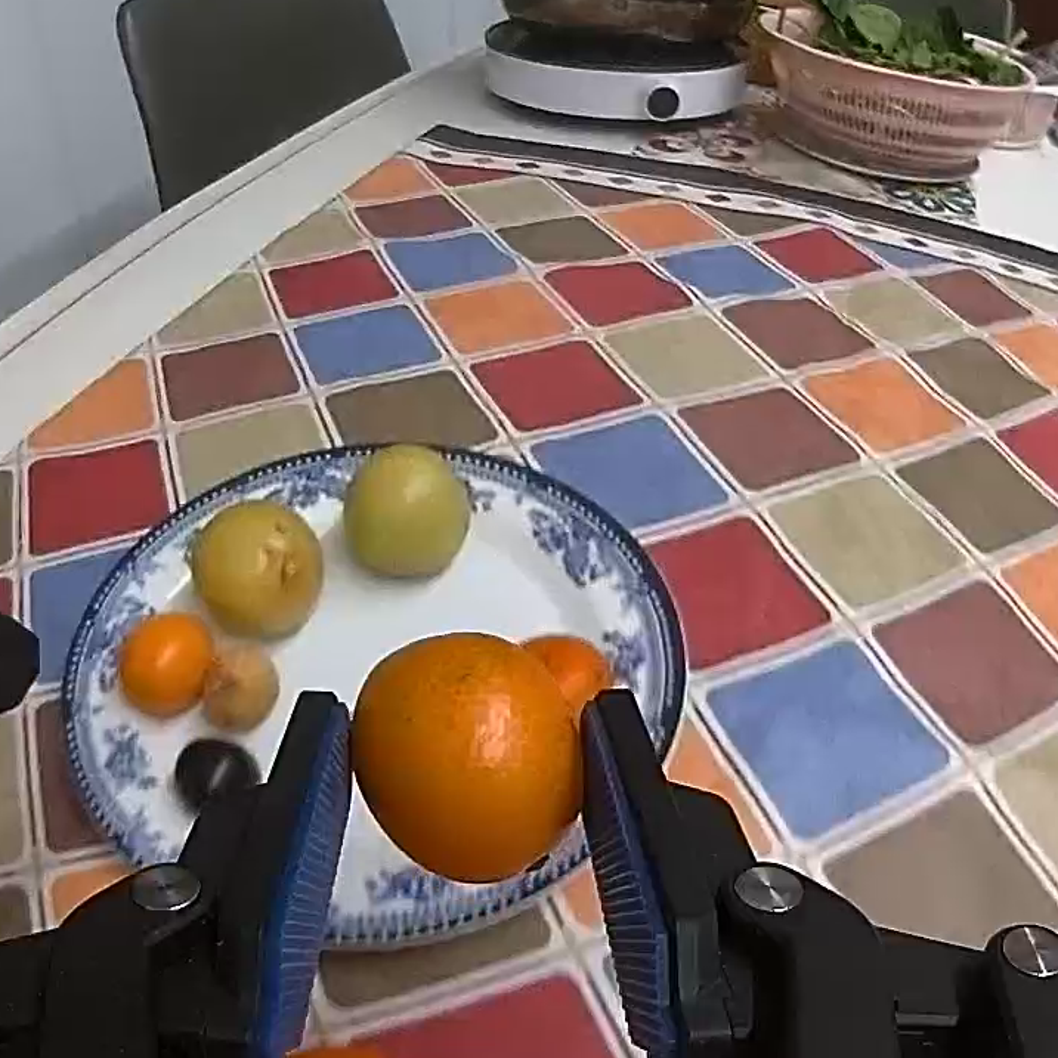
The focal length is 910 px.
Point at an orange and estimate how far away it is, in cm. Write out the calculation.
Pixel: (469, 754)
Edges: (365, 800), (570, 712)
Size in the image = √((570 - 365)² + (800 - 712)²) = 223 px
Real size ≈ 2.7 cm
Distance = focal length · real size / size in the image = 910 · 2.7 / 223 = 11.0 cm
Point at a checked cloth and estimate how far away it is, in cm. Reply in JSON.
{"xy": [968, 551], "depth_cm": 34.7}
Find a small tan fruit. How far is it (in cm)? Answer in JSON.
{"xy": [240, 686], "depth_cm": 28.2}
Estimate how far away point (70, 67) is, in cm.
102.4
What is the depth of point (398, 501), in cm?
32.9
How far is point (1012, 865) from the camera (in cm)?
23.8
